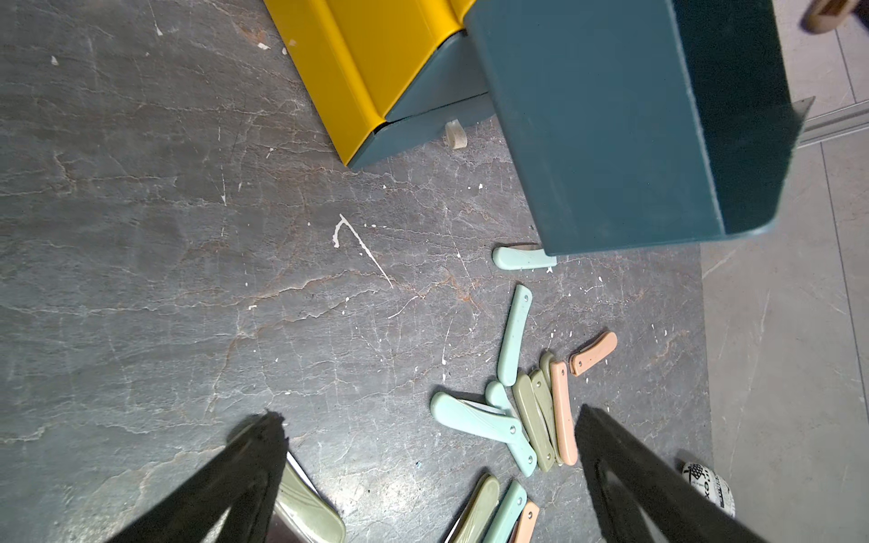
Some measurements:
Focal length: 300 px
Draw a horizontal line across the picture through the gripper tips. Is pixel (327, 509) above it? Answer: No.
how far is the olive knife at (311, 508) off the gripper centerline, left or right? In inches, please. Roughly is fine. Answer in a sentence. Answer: For the fingers to line up with the olive knife at (311, 508), the hand should shift 3 inches left.
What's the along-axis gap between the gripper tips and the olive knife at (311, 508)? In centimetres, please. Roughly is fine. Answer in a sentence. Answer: Along the tool axis, the olive knife at (311, 508) sits beyond the tool tip by 5 centimetres.
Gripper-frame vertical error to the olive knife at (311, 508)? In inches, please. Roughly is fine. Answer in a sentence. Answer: The up/down offset of the olive knife at (311, 508) from the tool axis, in the end effector's frame, is 5 inches down.
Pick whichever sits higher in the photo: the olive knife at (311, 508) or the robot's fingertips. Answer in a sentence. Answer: The robot's fingertips are higher in the photo.
